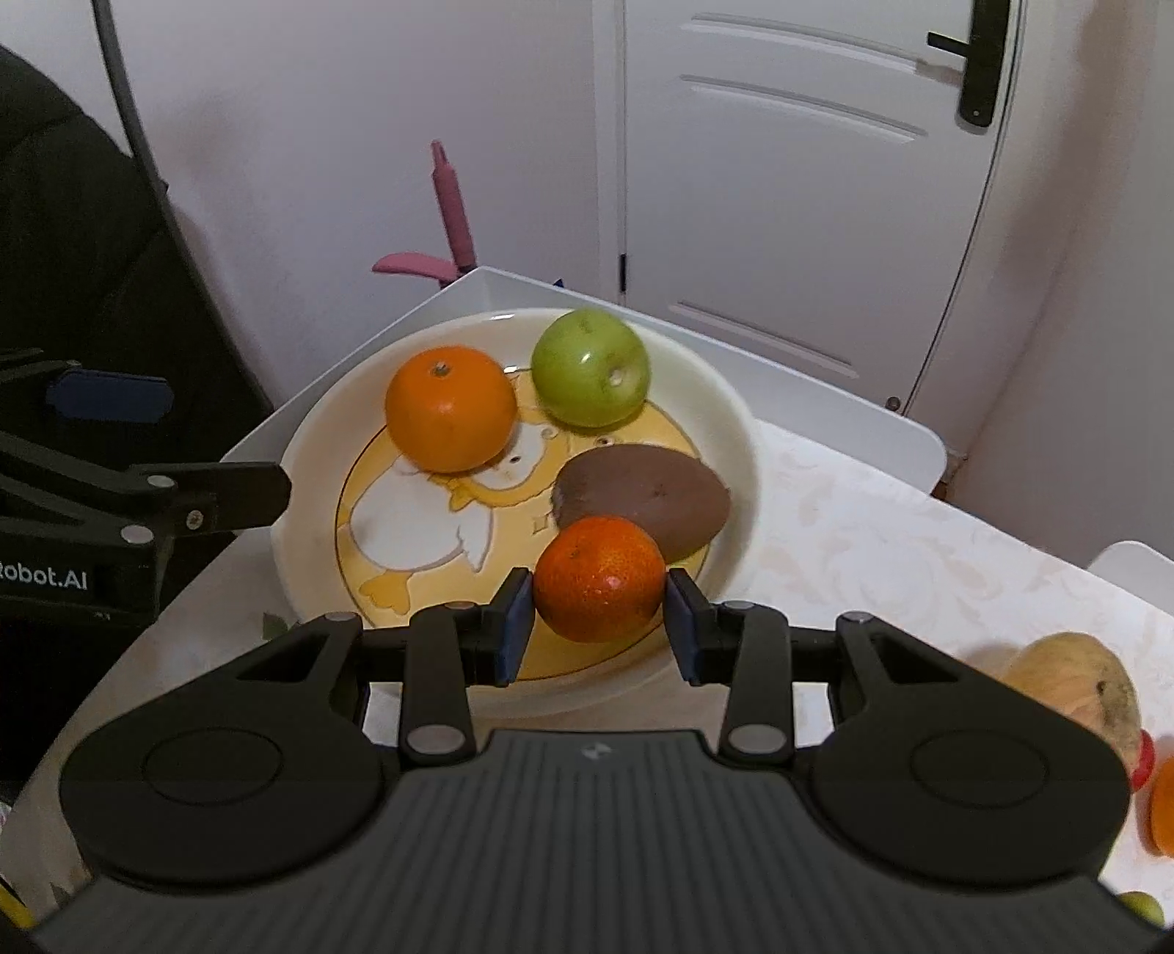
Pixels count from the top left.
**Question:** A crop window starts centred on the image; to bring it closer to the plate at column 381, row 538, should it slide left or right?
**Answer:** left

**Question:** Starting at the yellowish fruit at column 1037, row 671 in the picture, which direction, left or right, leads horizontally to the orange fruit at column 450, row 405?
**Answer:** left

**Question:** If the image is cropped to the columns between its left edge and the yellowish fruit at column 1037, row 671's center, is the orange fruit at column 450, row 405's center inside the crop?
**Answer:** yes

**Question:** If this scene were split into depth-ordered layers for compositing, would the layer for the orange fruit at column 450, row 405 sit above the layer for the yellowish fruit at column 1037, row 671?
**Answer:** no

